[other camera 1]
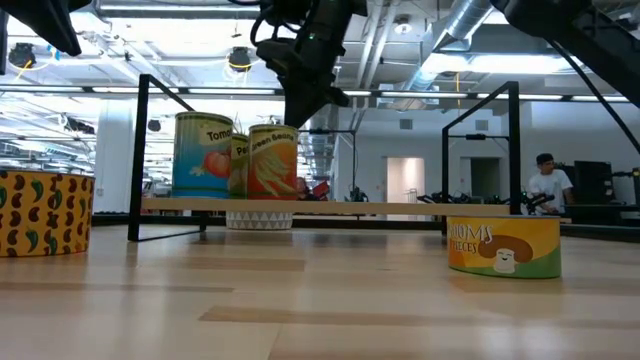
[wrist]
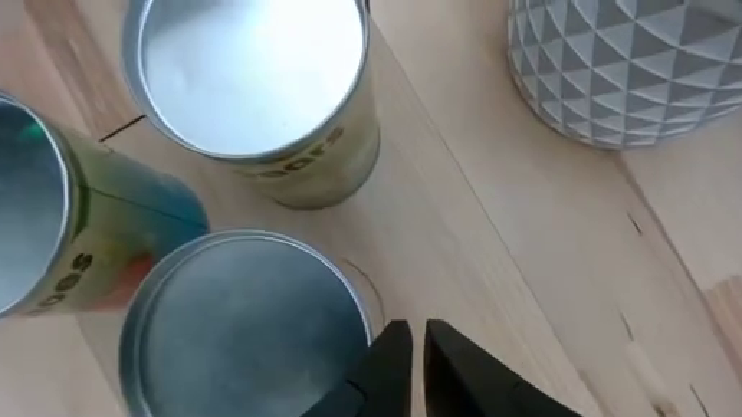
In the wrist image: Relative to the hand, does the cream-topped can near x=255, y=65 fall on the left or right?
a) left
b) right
a)
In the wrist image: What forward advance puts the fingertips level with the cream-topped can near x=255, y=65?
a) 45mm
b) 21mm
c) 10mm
a)
